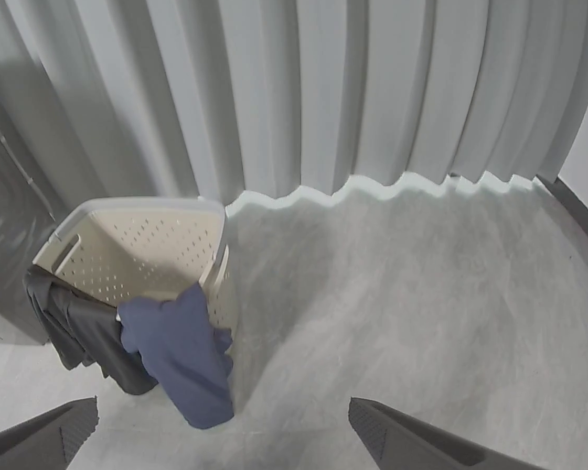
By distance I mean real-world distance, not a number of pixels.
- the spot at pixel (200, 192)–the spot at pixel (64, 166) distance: 52.9 centimeters
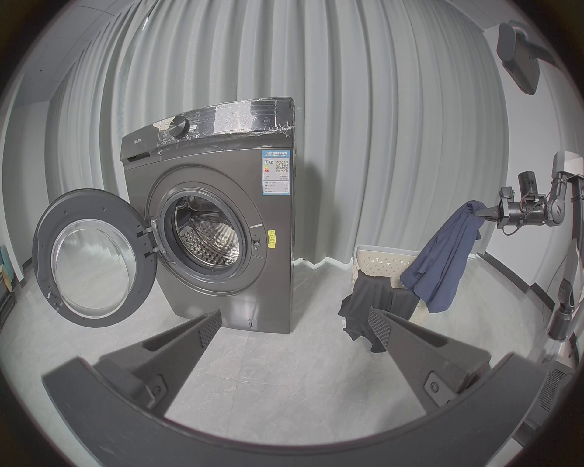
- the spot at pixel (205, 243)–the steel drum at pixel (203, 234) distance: 7.5 centimeters
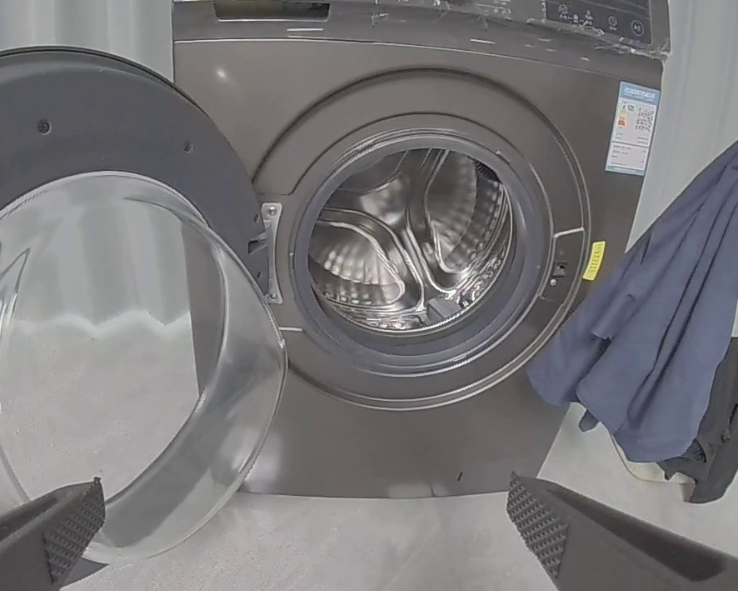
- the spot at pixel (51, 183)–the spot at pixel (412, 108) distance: 37.7 centimeters
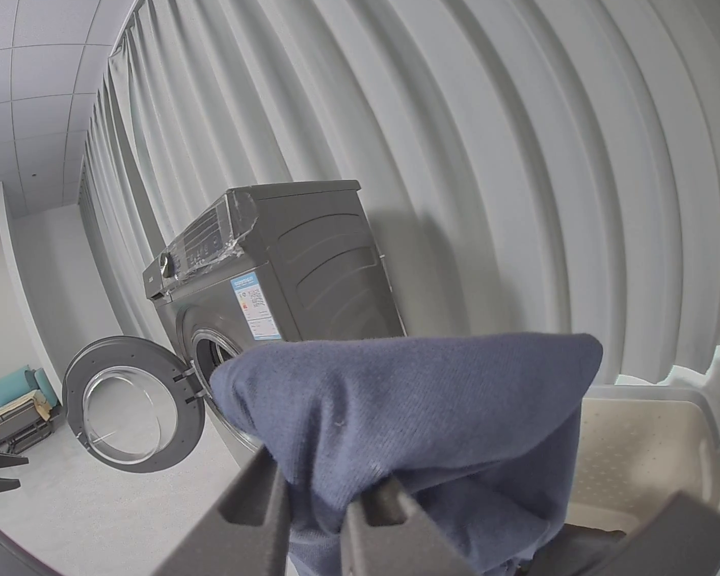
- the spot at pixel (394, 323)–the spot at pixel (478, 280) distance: 30.6 centimeters
